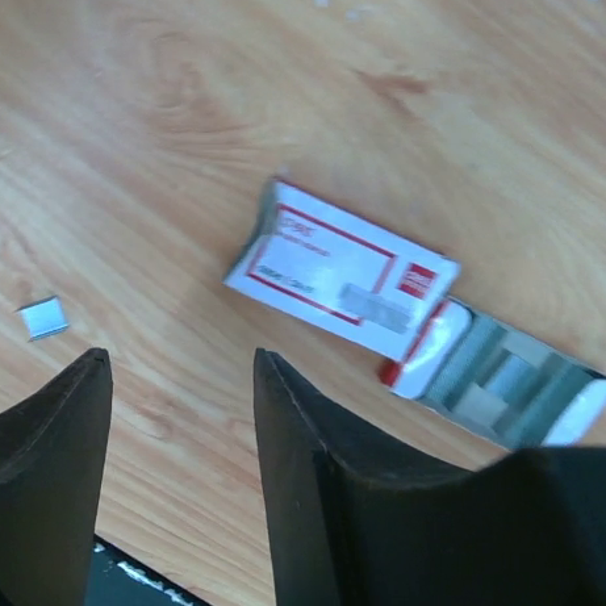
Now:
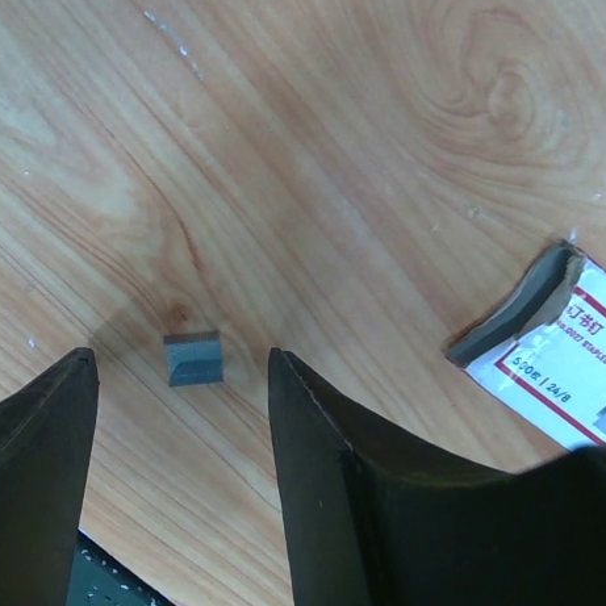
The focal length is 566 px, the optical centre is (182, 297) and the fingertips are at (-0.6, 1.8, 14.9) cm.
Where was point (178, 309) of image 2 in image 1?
[23, 285]
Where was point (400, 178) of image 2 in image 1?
[144, 158]
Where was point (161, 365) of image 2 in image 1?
[22, 328]
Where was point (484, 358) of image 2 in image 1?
[237, 272]
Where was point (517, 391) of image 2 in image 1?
[272, 293]
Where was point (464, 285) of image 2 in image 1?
[218, 224]
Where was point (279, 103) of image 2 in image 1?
[48, 129]
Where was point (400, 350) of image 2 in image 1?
[189, 283]
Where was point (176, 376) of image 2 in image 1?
[34, 334]
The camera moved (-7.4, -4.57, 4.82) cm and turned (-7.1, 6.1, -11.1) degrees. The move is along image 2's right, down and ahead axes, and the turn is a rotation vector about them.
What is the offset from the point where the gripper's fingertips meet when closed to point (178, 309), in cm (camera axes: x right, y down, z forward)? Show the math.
Same point in image 1: (23, 285)
Lens distortion: small
With the camera's turn undone = (23, 285) rotated by (7.1, -6.1, 11.1) degrees = (-34, 175)
Parallax in x = -34 − 178 = -212 px
Pixels from centre = -34 − 182 = -216 px
Depth = (focal length × move right − pixels from centre × move ahead) / parallax = (566 × (-7.4) − (-216) × 4.82) / (-212) = (-4188.4 − (-1041.12)) / (-212) = -3147.28 / (-212) = 14.8 cm
Right of the camera = (x − centre x) × depth / focal length = (178 − 182) × 14.8 / 566 = -0.1 cm
Down from the camera = (y − centre y) × depth / focal length = (309 − 297) × 14.8 / 566 = 0.3 cm
Offset = (right, down, depth) − fingertips = (-0.1, 0.3, 14.8) − (-0.6, 1.8, 14.9) = (0.5, -1.5, -0.1) cm
Is that point where the fingertips would close? maybe
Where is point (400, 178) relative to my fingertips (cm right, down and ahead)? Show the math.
Same point in image 1: (144, 158)
Lens distortion: small
With the camera's turn undone = (144, 158) rotated by (7.1, -6.1, 11.1) degrees = (116, 68)
Parallax in x = 116 − 400 = -284 px
Pixels from centre = 116 − 182 = -66 px
Depth = (focal length × move right − pixels from centre × move ahead) / parallax = (566 × (-7.4) − (-66) × 4.82) / (-284) = (-4188.4 − (-318.12)) / (-284) = -3870.28 / (-284) = 13.6 cm
Right of the camera = (x − centre x) × depth / focal length = (400 − 182) × 13.6 / 566 = 5.2 cm
Down from the camera = (y − centre y) × depth / focal length = (178 − 297) × 13.6 / 566 = -2.9 cm
Offset = (right, down, depth) − fingertips = (5.2, -2.9, 13.6) − (-0.6, 1.8, 14.9) = (5.8, -4.7, -1.3) cm
Is that point where the fingertips would close? no
